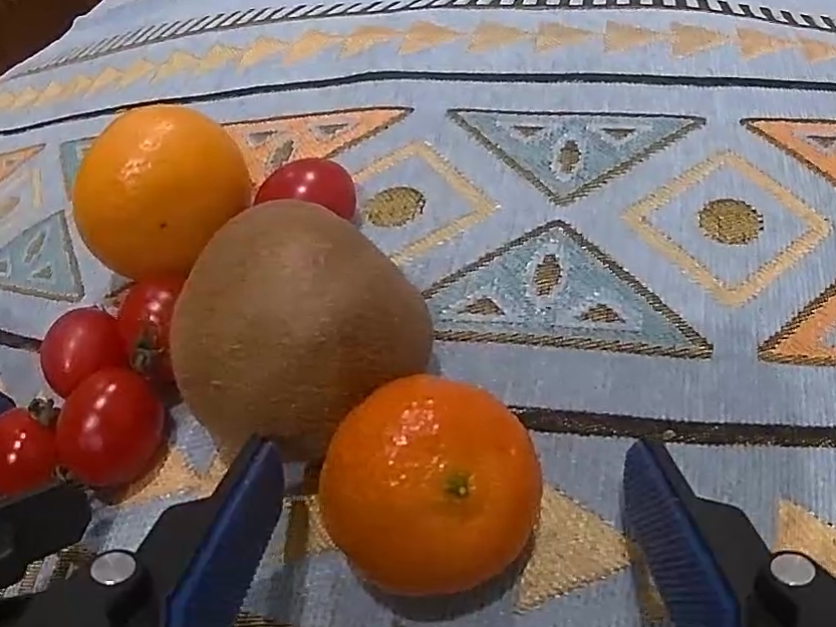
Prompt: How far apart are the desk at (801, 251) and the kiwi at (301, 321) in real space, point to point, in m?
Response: About 0.132 m apart.

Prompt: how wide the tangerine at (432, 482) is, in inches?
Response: Looks like 1.6 in.

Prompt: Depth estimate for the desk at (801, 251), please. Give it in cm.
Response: It's about 15.3 cm away.

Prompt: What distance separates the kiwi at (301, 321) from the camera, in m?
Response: Estimated at 0.117 m.

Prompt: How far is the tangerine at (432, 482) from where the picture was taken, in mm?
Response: Roughly 101 mm from the viewpoint.

